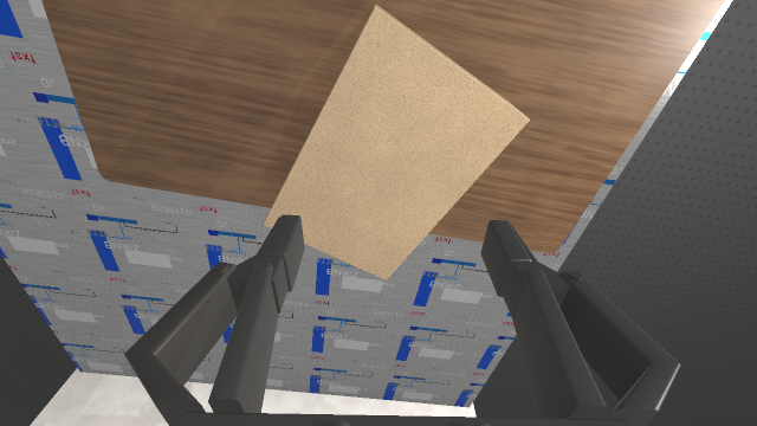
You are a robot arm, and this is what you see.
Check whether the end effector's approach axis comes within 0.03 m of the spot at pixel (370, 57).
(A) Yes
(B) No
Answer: B
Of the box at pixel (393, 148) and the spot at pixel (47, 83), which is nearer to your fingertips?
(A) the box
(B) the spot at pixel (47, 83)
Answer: A
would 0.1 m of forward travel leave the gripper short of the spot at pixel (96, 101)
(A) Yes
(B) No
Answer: A
